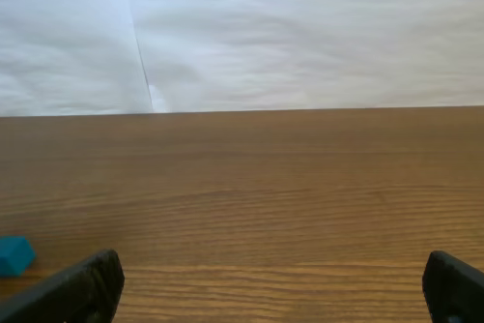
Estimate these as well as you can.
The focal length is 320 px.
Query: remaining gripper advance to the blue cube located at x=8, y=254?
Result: 14.6 centimetres
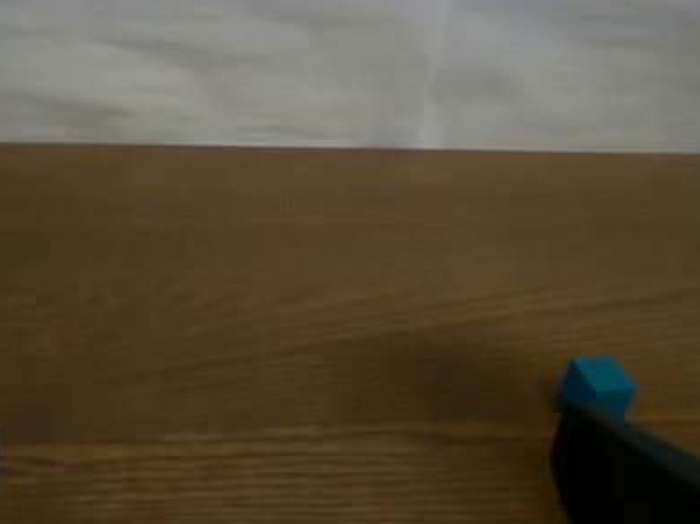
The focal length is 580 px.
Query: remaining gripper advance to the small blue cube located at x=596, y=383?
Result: 18.8 centimetres
